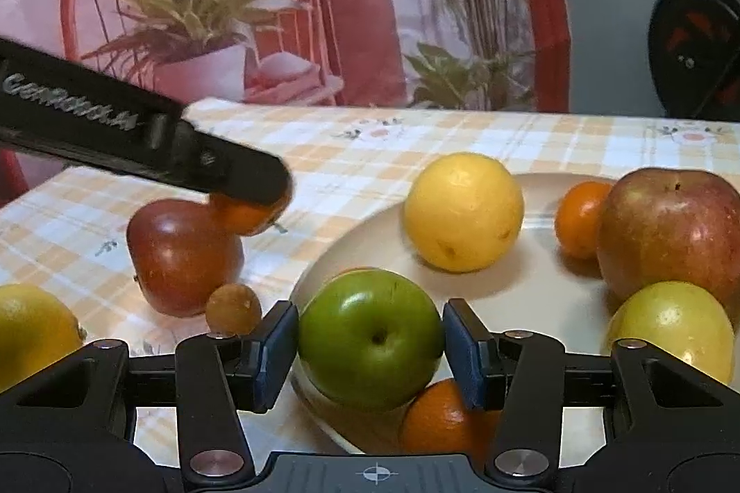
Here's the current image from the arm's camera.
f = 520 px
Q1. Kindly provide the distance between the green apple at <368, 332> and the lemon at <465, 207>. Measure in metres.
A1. ~0.105 m

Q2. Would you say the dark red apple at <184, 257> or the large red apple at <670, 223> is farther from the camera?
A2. The dark red apple

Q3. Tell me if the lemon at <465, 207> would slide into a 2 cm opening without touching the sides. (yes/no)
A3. No

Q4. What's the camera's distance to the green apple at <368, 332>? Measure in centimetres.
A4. ~12.5 cm

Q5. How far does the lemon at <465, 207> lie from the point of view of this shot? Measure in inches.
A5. ~8.6 in

